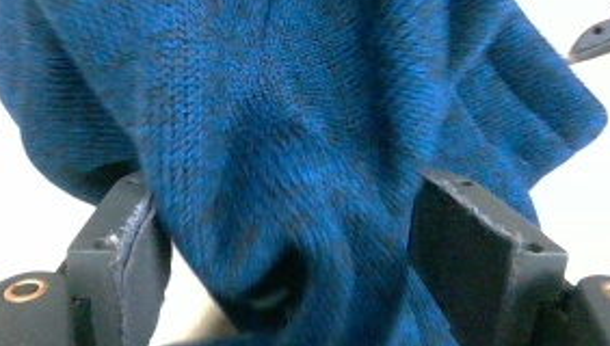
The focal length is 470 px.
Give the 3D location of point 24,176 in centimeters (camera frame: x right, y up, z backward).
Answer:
(-10.1, -0.1, -15.8)

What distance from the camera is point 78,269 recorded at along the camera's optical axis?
6.6cm

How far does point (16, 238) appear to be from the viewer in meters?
0.154

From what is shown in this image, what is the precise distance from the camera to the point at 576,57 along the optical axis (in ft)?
0.659

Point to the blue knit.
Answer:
[269, 76]

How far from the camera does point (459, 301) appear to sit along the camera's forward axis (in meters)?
0.090

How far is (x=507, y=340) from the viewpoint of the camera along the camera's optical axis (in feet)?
0.261

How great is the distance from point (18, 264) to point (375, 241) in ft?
0.422

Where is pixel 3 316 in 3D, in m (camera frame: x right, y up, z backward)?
(-0.040, -0.019, -0.057)

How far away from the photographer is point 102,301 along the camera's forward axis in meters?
0.068

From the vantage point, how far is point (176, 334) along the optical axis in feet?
0.532

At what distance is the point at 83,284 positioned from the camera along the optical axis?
67mm
